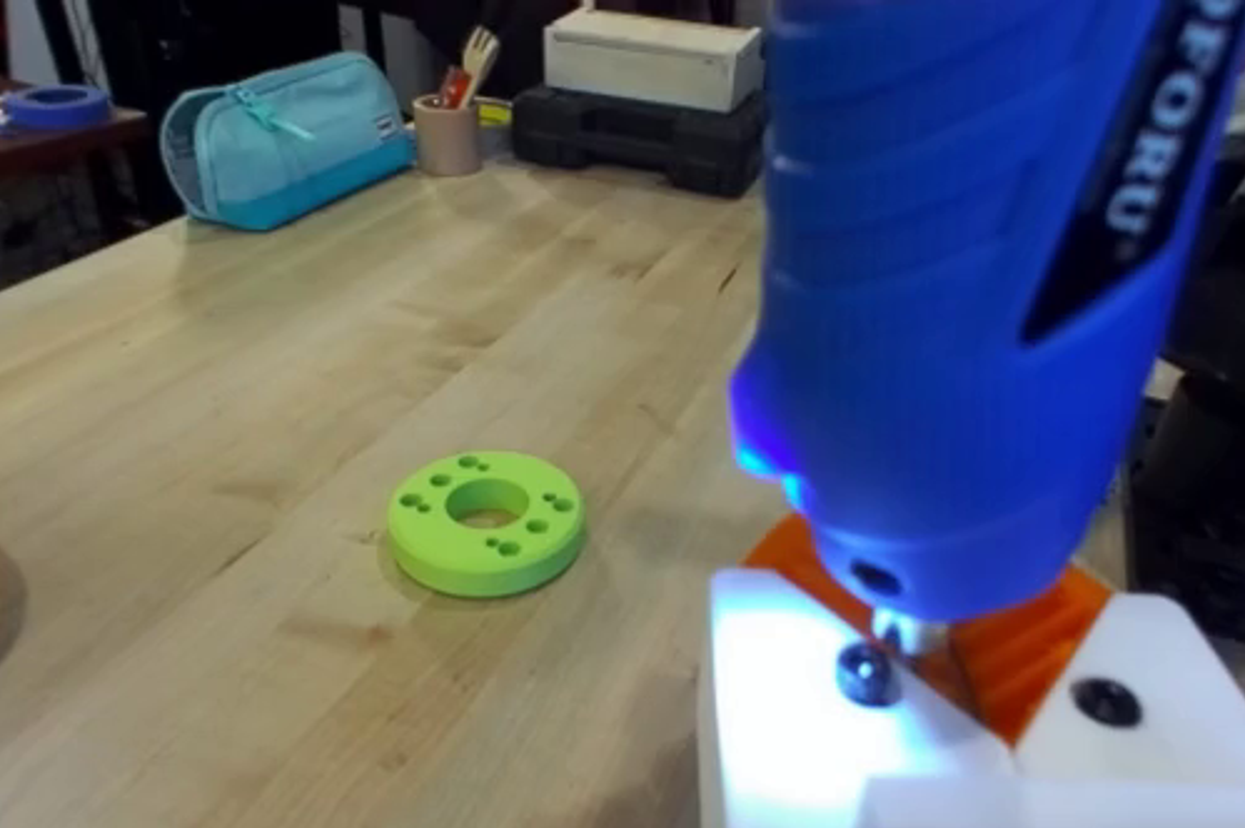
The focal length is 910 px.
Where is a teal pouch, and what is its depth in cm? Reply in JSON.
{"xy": [285, 138], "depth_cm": 68.7}
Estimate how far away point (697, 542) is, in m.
0.43
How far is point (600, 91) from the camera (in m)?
0.85
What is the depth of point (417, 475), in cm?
42.4
